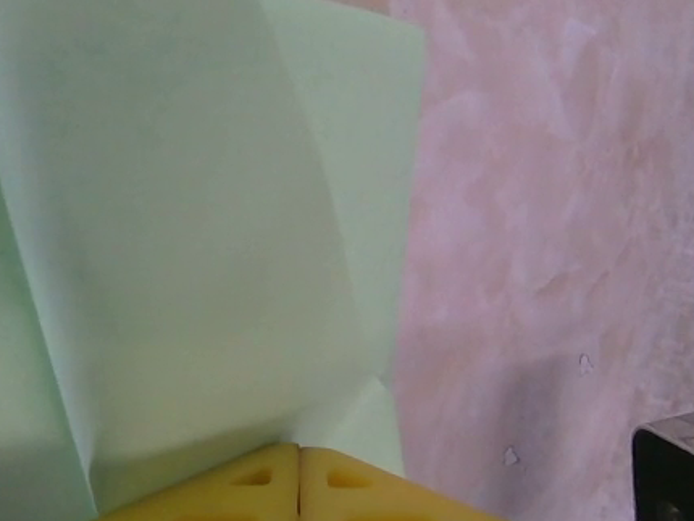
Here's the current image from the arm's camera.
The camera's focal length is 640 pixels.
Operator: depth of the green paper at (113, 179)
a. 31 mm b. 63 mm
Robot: b.
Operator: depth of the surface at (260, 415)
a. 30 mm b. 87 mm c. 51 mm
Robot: b.
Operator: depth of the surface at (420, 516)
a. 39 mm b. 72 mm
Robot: b.
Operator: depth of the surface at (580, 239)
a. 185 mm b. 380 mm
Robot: a.
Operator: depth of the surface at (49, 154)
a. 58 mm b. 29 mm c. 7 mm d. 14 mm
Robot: a.
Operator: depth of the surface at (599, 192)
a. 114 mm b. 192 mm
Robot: b.
